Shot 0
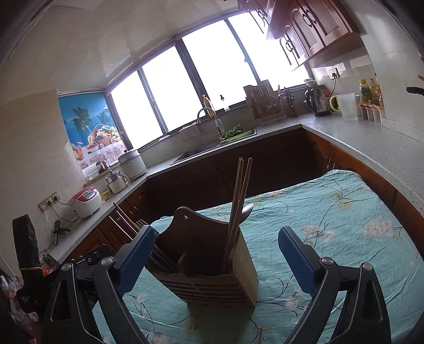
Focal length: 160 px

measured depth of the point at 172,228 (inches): 9.1
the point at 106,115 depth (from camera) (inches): 67.1
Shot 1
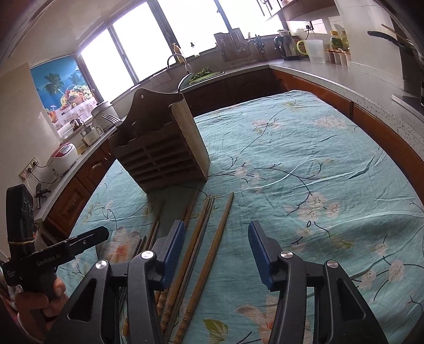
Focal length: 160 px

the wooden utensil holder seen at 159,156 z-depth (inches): 9.4
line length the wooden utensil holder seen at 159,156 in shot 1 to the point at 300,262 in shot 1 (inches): 9.0
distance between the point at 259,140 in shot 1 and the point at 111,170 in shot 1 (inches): 19.6
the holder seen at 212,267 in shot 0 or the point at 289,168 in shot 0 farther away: point at 289,168 in shot 0
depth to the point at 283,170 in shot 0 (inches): 43.5
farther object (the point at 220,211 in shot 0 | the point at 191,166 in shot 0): point at 191,166 in shot 0
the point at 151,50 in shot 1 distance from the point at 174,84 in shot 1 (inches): 21.6
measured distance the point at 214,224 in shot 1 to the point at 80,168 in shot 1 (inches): 44.2
